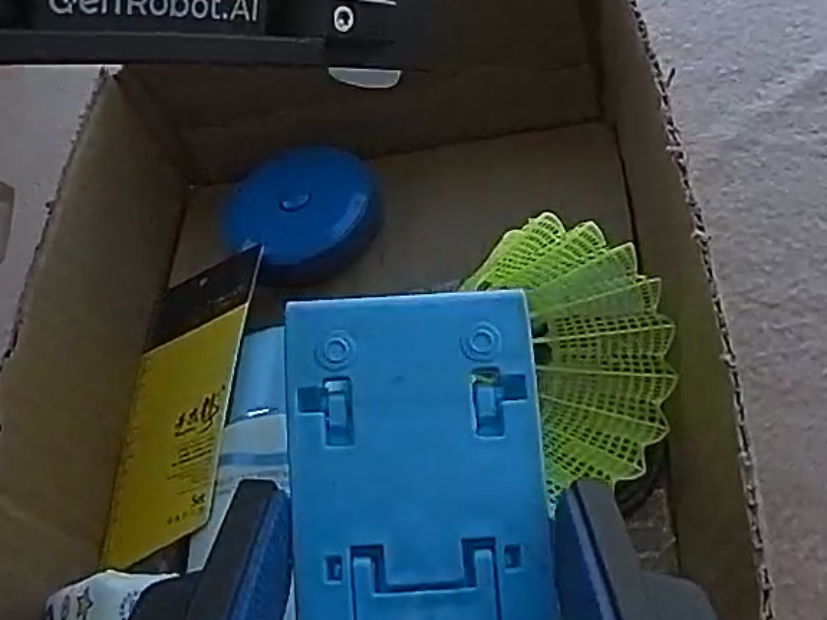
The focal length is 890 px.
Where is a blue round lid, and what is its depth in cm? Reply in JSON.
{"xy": [307, 204], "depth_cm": 27.1}
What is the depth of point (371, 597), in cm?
11.2
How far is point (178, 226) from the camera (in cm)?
29.9
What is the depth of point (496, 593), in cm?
11.3
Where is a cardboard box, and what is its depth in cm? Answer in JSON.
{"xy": [539, 106], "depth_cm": 28.0}
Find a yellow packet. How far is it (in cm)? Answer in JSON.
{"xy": [164, 482], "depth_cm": 22.2}
